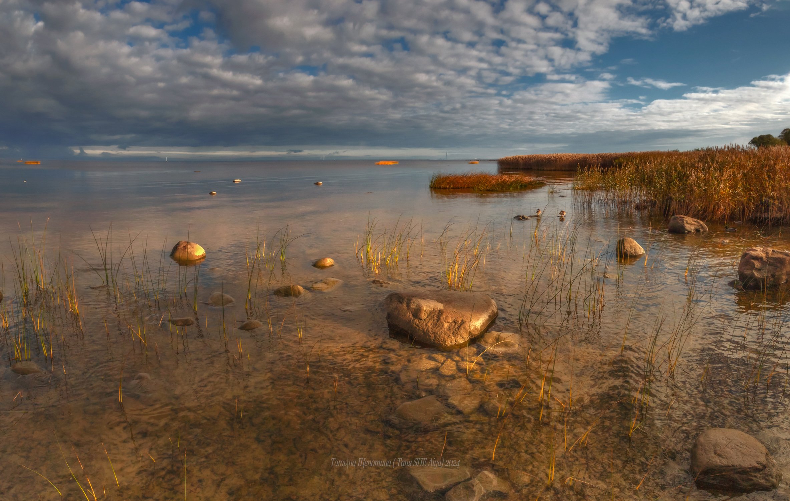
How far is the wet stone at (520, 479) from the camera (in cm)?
326.4
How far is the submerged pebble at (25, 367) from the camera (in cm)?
473.0
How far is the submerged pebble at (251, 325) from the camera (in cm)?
601.6
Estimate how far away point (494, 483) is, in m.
3.207
